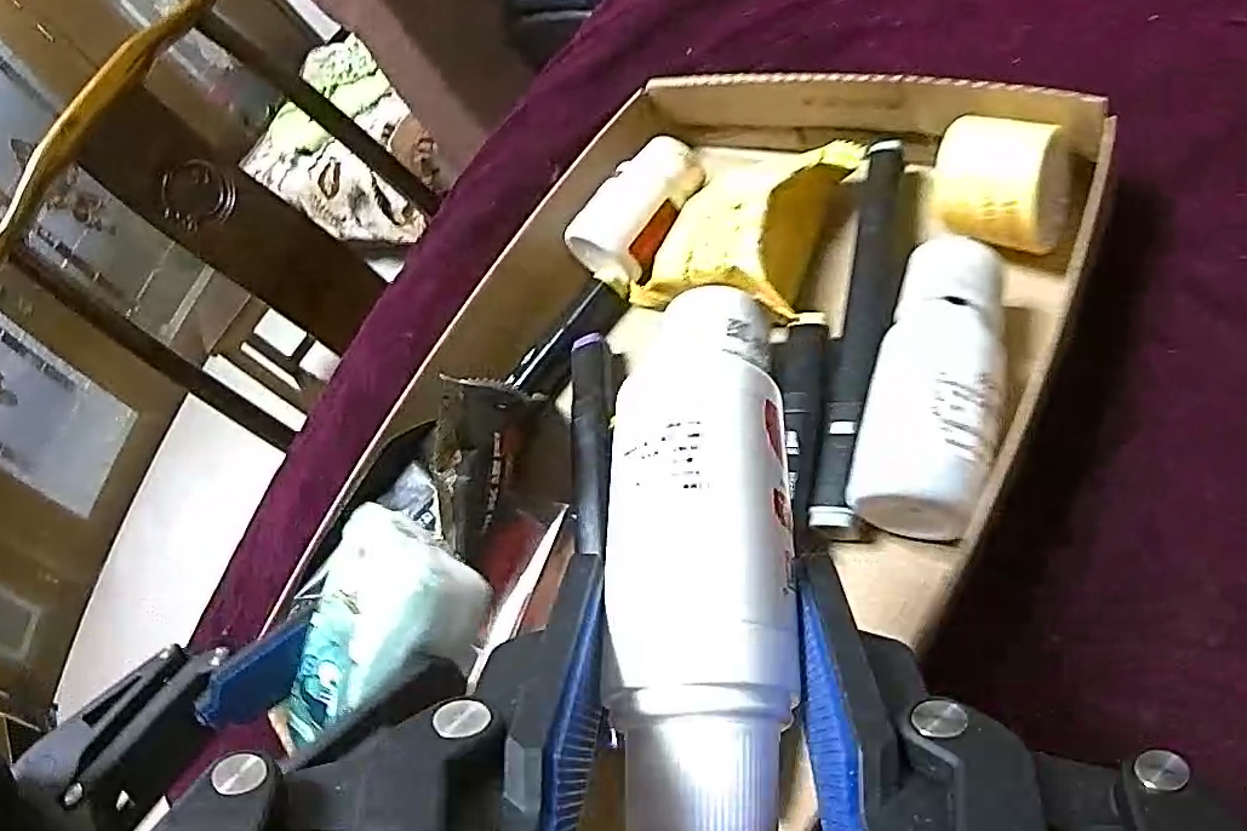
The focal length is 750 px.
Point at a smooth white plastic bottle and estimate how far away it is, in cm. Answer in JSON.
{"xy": [702, 670], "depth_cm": 9.4}
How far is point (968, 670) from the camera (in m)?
0.167
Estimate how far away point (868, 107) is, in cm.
24.6
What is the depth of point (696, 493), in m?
0.110
